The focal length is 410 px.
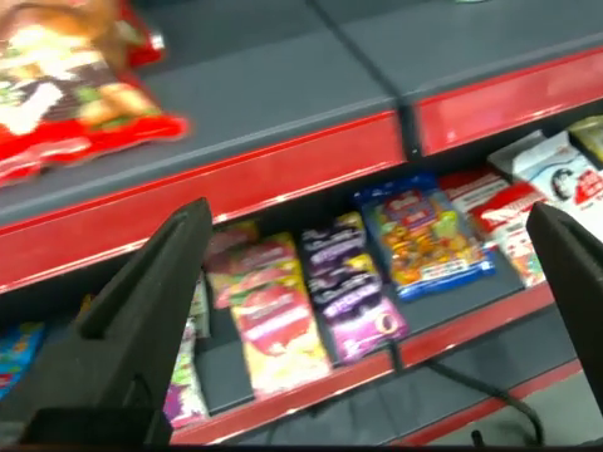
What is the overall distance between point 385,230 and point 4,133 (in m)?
0.528

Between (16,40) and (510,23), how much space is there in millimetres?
368

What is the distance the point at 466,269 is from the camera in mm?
624

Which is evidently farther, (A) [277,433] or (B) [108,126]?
(A) [277,433]

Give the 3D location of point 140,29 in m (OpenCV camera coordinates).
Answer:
(-0.146, -0.179, 0.392)

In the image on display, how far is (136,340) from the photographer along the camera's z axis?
0.082 meters

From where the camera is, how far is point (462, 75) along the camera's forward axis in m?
0.298

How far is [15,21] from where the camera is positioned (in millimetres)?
281

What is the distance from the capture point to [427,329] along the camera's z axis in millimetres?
603

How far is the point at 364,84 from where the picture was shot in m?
0.312

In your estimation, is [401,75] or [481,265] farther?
[481,265]

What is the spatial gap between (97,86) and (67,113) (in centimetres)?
2.6

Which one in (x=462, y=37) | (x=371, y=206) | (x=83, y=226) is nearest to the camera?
(x=83, y=226)

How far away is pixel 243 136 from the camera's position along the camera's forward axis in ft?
0.951

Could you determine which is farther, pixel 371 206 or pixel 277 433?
pixel 277 433

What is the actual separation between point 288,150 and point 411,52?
14.4 centimetres

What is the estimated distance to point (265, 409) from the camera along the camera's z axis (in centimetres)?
59.9

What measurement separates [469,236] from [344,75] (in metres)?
0.441

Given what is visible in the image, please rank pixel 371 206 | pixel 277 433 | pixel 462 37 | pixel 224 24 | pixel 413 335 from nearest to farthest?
pixel 462 37 < pixel 224 24 < pixel 413 335 < pixel 371 206 < pixel 277 433

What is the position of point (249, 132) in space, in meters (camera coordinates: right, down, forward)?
(-0.035, -0.064, 0.291)

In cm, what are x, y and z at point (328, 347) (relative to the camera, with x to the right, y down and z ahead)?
(4.1, 18.0, 60.7)

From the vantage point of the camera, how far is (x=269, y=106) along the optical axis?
0.313 meters

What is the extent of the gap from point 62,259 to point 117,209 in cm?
5.1
